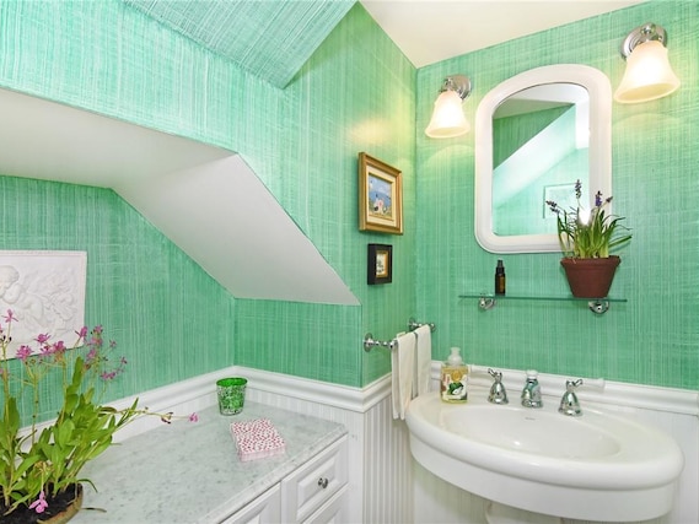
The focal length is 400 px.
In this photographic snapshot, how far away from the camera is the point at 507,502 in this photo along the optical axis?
1.09 meters

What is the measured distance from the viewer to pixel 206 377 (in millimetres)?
1497

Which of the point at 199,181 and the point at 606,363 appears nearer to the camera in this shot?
the point at 199,181

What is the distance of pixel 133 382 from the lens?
1.27m

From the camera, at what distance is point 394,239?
64.3 inches

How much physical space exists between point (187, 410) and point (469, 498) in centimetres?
116

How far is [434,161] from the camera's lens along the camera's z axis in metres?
1.78

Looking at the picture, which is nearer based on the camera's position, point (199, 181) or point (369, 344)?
point (199, 181)

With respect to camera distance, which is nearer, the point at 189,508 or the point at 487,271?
the point at 189,508

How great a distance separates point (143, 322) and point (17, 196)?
19.7 inches

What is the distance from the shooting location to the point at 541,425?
140 centimetres

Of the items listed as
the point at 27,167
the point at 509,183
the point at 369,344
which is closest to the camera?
the point at 27,167

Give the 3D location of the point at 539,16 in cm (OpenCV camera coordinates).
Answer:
(69, -89, 150)

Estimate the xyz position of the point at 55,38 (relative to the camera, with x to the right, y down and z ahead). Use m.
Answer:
(-0.49, -0.37, 0.65)

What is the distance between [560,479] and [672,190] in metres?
1.01

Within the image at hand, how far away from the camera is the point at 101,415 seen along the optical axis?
89 centimetres

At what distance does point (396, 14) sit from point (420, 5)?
0.29 feet

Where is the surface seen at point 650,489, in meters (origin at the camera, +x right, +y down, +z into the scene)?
(0.74, 0.56, 1.03)

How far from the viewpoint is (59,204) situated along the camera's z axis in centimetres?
110

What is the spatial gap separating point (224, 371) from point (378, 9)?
1452mm

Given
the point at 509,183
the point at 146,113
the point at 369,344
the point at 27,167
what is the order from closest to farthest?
the point at 146,113 → the point at 27,167 → the point at 369,344 → the point at 509,183

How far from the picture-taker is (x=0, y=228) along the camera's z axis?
0.98 meters

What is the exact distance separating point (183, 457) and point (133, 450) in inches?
6.5
